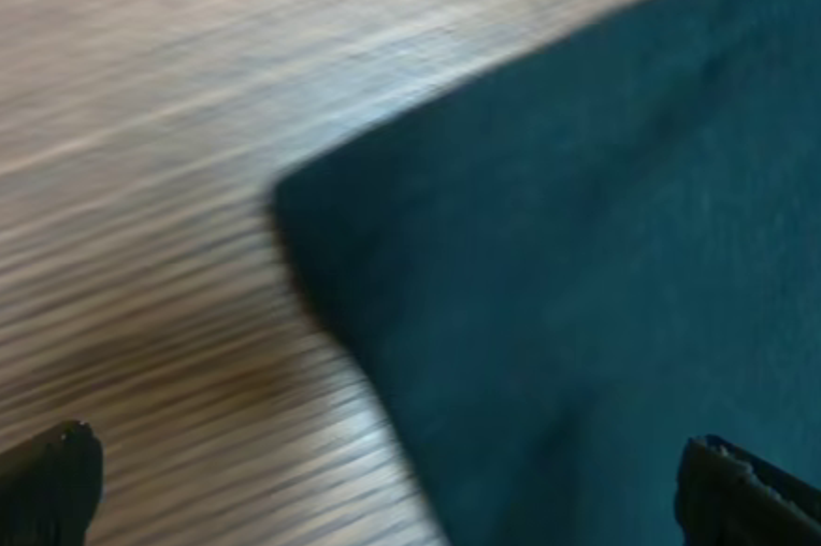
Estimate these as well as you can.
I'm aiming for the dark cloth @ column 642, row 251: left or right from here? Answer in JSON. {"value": "right"}
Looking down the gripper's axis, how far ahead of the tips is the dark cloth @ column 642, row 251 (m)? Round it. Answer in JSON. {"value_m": 0.06}
